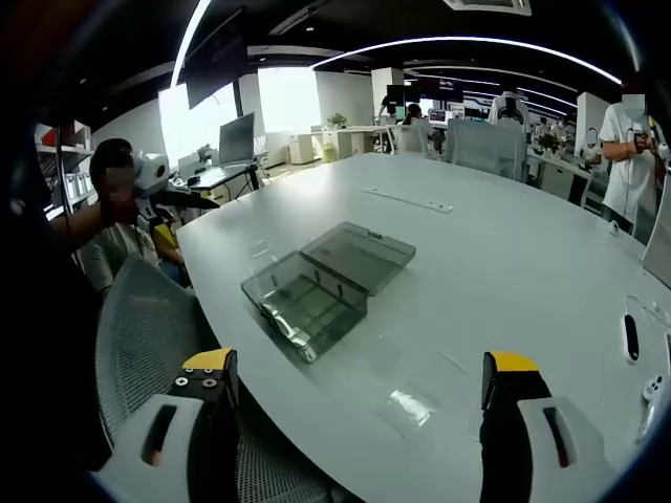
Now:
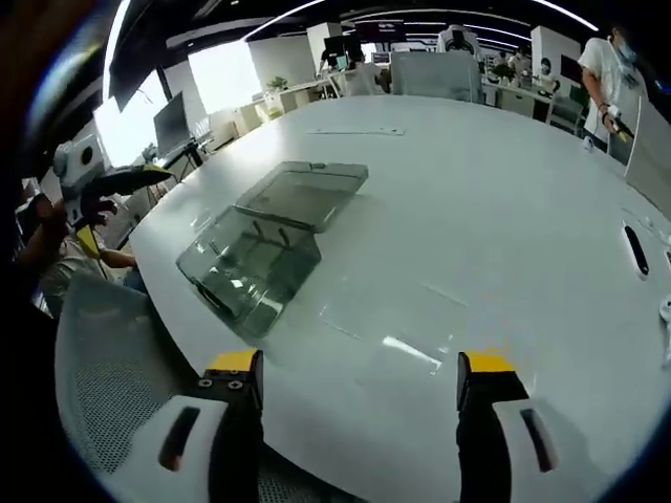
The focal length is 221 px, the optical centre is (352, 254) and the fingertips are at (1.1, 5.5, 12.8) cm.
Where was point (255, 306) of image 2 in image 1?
[309, 340]
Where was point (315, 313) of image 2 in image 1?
[355, 356]
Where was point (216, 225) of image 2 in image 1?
[280, 264]
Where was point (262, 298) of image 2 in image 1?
[317, 336]
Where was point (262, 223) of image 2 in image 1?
[323, 274]
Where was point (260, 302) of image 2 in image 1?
[314, 339]
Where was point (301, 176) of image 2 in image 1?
[359, 240]
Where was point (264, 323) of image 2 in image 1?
[314, 354]
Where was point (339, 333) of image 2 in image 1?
[371, 374]
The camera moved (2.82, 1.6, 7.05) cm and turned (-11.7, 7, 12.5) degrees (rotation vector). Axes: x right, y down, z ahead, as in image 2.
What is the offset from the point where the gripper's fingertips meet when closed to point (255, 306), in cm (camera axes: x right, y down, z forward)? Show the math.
Same point in image 1: (309, 340)
Lens distortion: too large to triangulate
Depth ≈ 16.7 cm
Right of the camera ≈ -8.1 cm
Down from the camera ≈ 4.3 cm
Offset = (right, down, depth) - fingertips = (-8.1, 4.3, 16.7) - (1.1, 5.5, 12.8) = (-9.2, -1.2, 3.9) cm
Between the fingers? no
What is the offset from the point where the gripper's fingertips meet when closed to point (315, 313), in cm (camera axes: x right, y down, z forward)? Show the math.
Same point in image 1: (355, 356)
Lens distortion: too large to triangulate
Depth ≈ 19.9 cm
Right of the camera ≈ -3.5 cm
Down from the camera ≈ 5.5 cm
Offset = (right, down, depth) - fingertips = (-3.5, 5.5, 19.9) - (1.1, 5.5, 12.8) = (-4.6, 0.0, 7.1) cm
Between the fingers? no
